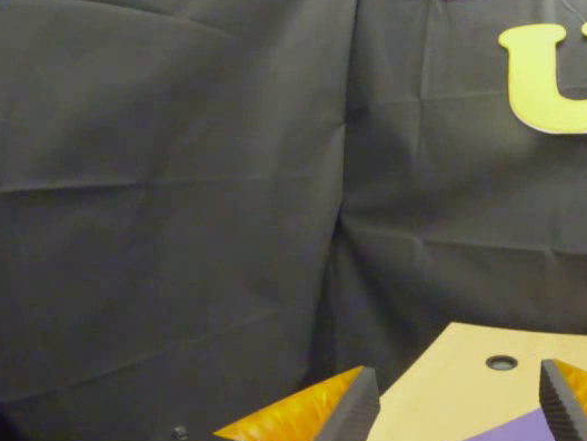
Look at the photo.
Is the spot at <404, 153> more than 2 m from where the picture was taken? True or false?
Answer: false
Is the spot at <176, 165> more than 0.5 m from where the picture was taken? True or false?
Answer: true
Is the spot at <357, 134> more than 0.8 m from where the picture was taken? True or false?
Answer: true
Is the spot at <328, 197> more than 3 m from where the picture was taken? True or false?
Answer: false
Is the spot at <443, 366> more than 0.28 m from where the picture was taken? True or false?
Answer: true
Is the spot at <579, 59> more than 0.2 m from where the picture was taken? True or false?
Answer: true
